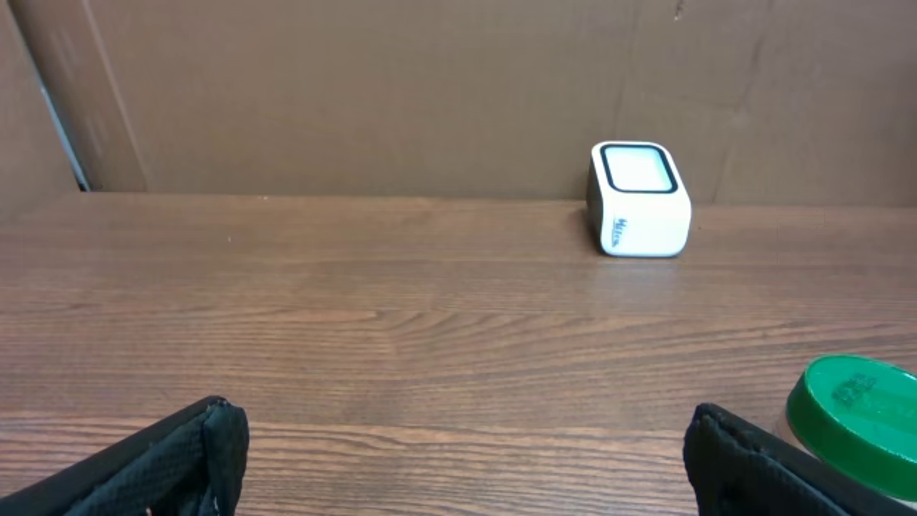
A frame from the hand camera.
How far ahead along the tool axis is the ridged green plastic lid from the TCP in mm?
around 92 millimetres

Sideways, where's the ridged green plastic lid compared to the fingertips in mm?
182 millimetres to the right

